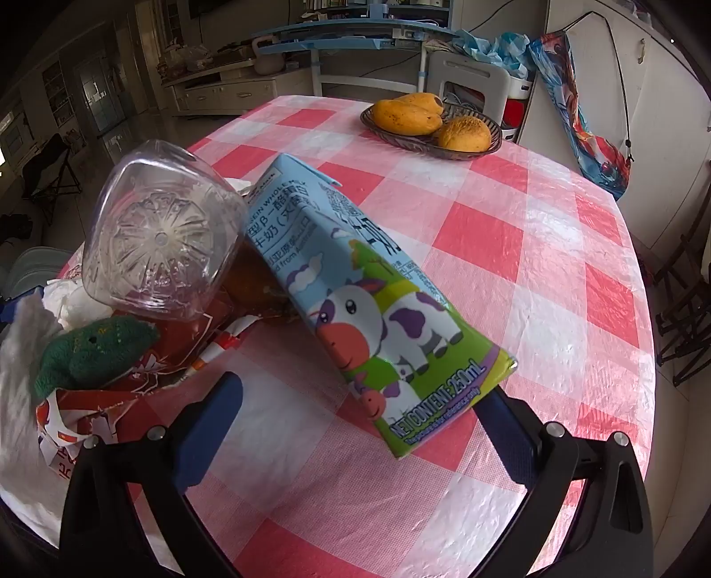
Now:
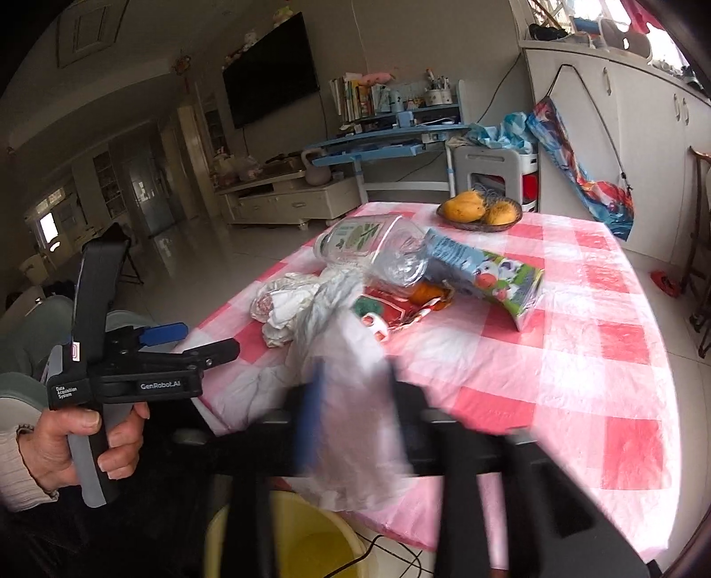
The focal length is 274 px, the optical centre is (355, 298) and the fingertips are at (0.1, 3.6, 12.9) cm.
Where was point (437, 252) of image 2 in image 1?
[256, 225]
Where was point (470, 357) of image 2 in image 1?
[298, 462]
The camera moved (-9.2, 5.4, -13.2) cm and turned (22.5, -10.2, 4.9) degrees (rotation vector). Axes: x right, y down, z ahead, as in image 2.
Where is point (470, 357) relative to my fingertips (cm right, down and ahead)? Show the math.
Match in image 1: (298, 462)
Lens distortion: significant, but it mostly cancels in the depth
Corrected for the turn = (298, 462) rotated by (-22.5, 10.2, -4.9) degrees = (360, 664)
Shift in y = 664 - 357 = 307 px
Pixels from centre = 664 - 298 = 366 px
Depth = (focal length * move down - pixels from centre * move ahead) / shift = (274 * 5.4 - 366 * (-13.2)) / 307 = (1479.6 - (-4831.2)) / 307 = 6310.8 / 307 = 20.6 cm
Right of the camera ~ 9.4 cm
Down from the camera ~ 4.8 cm
From the fingertips = (right, down, depth) - fingertips = (9.4, 4.8, 20.6) - (0.1, 3.6, 12.9) = (9.3, 1.2, 7.7) cm
Is that point where the fingertips would close? no
